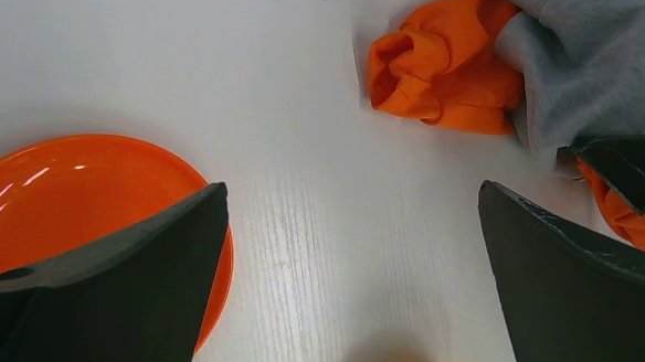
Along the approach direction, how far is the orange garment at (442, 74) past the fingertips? 20.7 centimetres
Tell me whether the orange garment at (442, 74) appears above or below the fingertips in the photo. above
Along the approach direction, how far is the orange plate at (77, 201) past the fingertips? 4.4 centimetres
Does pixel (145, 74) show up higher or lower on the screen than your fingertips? higher
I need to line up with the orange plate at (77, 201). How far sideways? left 15.4 centimetres
